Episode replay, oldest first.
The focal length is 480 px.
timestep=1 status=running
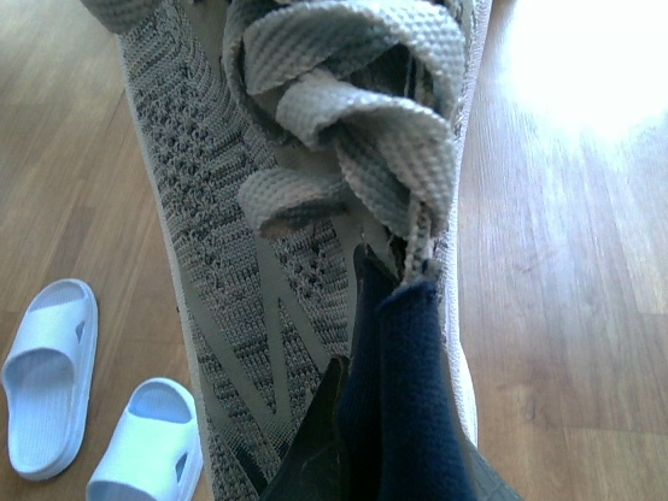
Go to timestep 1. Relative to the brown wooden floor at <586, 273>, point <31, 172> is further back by 6.6 inches.
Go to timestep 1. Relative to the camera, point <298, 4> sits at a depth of 2.5 inches.
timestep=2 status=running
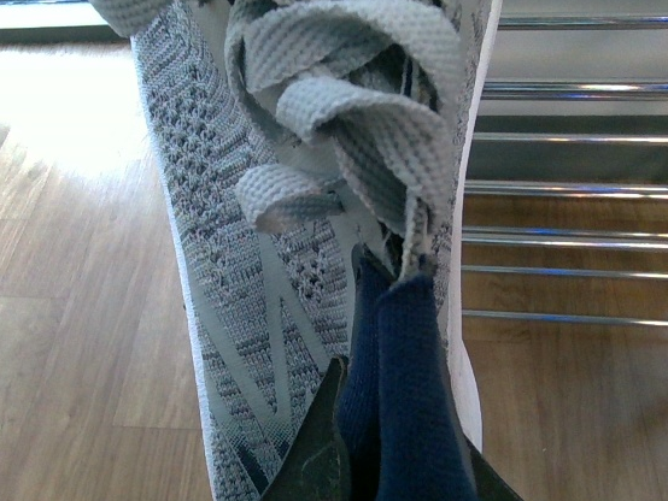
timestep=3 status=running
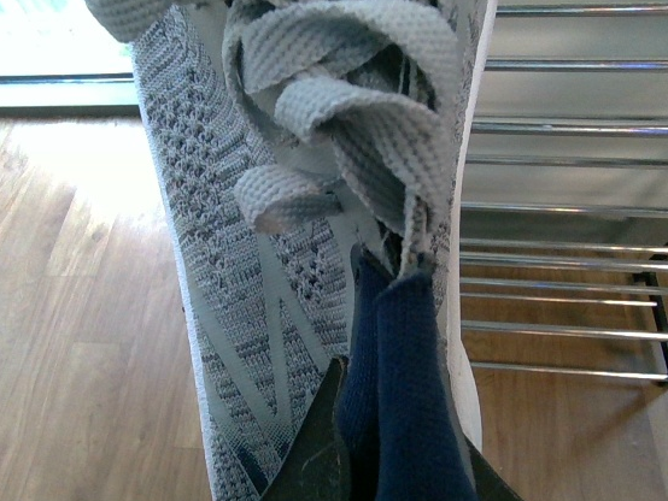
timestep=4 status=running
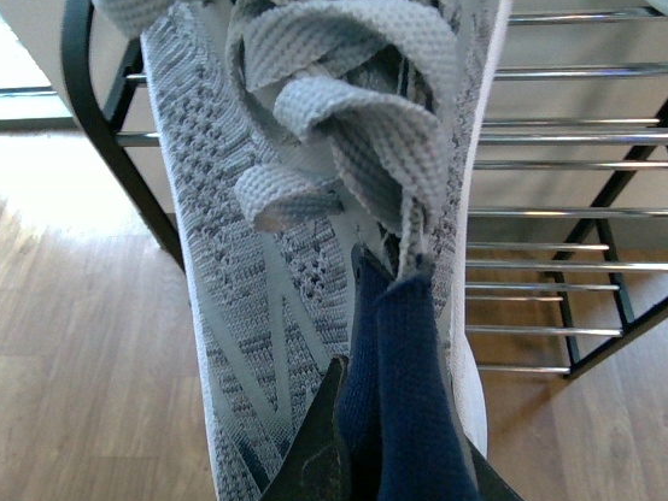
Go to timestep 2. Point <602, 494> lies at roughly 18.2 inches from the camera.
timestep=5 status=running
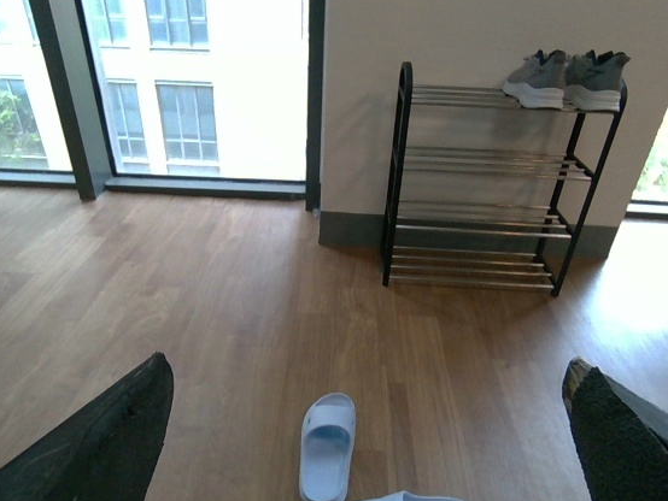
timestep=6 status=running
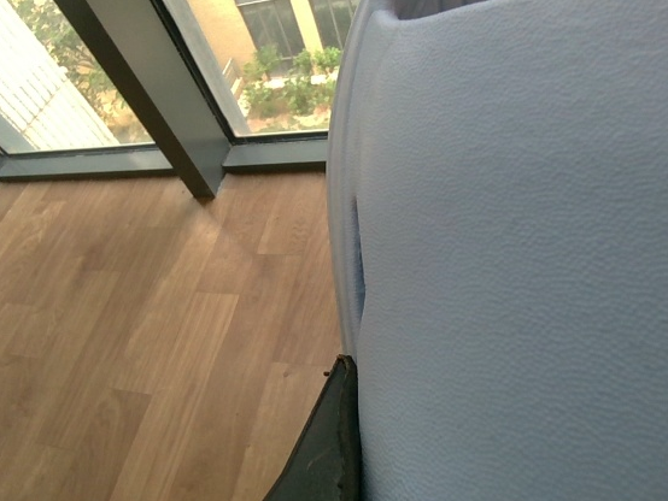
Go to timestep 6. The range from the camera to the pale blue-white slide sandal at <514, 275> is 2.5 inches.
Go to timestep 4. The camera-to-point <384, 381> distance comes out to 2.5 inches.
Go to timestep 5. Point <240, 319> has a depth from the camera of 42.2 inches.
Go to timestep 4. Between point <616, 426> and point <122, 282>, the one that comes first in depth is point <616, 426>.
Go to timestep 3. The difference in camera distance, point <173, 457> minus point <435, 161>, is 20.4 inches.
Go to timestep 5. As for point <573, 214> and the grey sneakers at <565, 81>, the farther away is point <573, 214>.
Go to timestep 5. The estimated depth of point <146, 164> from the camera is 76.4 inches.
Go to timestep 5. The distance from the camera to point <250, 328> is 41.0 inches.
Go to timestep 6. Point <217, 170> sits 47.0 inches from the camera.
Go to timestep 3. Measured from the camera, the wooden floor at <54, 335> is 27.2 inches away.
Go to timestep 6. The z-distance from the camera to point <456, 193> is 2.6 inches.
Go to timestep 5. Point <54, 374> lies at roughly 35.8 inches from the camera.
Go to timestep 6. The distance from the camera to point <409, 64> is 3.0 inches.
